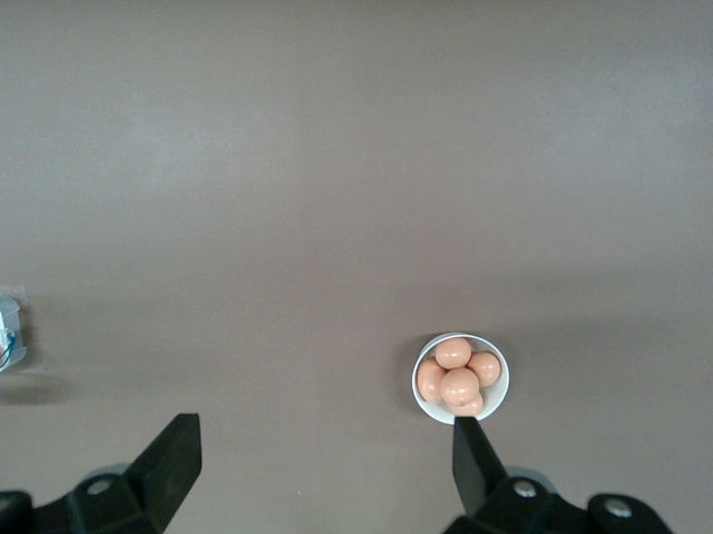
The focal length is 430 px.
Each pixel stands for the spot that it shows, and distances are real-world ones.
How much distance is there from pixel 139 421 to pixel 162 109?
417 mm

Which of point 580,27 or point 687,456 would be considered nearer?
point 580,27

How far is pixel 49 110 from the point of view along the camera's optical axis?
1.720 ft

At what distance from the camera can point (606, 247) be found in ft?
1.766

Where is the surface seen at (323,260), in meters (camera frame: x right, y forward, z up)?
(-0.045, 0.549, 0.010)

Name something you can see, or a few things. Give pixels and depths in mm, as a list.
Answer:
- bowl (492, 393): 532 mm

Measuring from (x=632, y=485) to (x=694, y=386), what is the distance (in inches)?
6.37

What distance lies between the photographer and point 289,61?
0.509 metres

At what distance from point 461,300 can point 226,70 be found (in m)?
0.404

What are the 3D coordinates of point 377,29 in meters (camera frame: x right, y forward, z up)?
(0.021, 0.501, 0.280)

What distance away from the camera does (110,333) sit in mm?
572

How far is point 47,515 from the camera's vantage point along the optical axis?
102 millimetres

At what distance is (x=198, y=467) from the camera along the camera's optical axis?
15.1 cm

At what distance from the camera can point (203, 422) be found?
0.592 metres

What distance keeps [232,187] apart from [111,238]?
0.565 feet

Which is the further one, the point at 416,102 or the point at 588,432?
the point at 588,432

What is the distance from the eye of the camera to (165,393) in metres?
0.586

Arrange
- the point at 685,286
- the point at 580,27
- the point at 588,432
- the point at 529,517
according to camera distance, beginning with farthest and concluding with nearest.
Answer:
the point at 588,432
the point at 685,286
the point at 580,27
the point at 529,517
